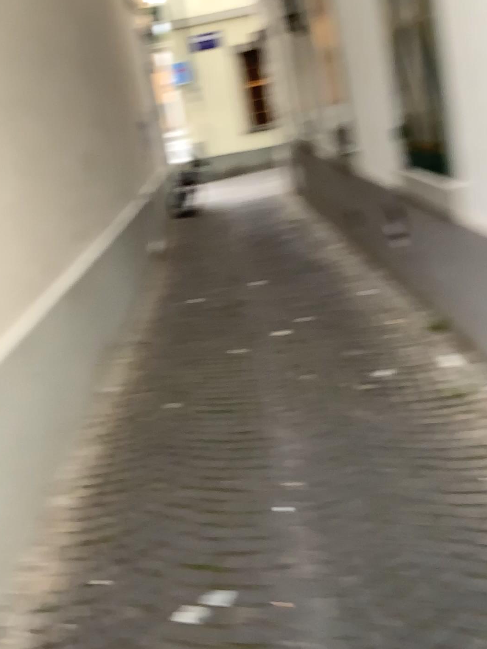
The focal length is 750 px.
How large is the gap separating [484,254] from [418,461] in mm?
1133

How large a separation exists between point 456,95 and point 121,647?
9.39 ft

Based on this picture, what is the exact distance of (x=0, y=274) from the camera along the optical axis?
10.2 ft

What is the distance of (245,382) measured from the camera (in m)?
4.22

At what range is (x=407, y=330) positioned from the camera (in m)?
4.47

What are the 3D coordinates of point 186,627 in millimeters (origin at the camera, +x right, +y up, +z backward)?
(-170, -916, -2272)

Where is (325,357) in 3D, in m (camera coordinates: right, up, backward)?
(0.48, -0.19, -4.33)

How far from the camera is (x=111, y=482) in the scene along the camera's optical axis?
3.25 meters

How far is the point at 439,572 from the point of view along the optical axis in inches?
89.3

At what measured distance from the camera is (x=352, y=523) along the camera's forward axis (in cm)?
264

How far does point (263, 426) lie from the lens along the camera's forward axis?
360 centimetres

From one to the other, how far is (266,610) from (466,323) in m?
2.38

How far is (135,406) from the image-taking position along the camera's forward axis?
411 centimetres

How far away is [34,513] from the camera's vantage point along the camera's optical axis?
2.90m

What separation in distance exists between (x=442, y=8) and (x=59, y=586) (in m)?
2.96

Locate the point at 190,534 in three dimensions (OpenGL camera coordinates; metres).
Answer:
(-0.20, -0.77, -2.77)
